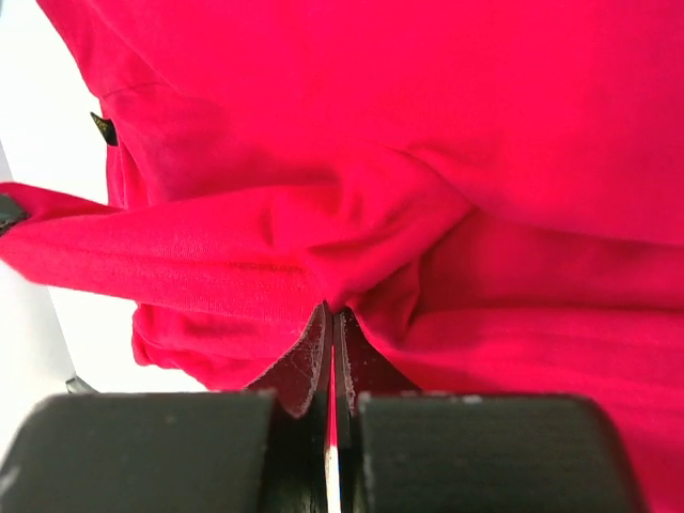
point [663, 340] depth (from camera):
4 in.
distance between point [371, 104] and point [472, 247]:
2 in.
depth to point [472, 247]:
5 in.
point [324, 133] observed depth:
6 in.
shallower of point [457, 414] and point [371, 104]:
Point [457, 414].
